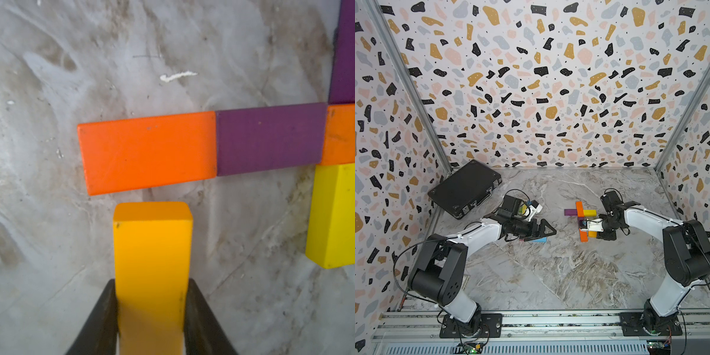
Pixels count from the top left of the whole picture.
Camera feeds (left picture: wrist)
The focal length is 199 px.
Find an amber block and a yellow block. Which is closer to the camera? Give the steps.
Amber block: at (151, 246), depth ~ 7.4 cm
Yellow block: at (345, 211), depth ~ 11.3 cm
Comparison: 7.4 < 11.3
Answer: amber block
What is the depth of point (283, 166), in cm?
10.0
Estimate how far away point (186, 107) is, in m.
0.100
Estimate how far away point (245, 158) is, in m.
0.096
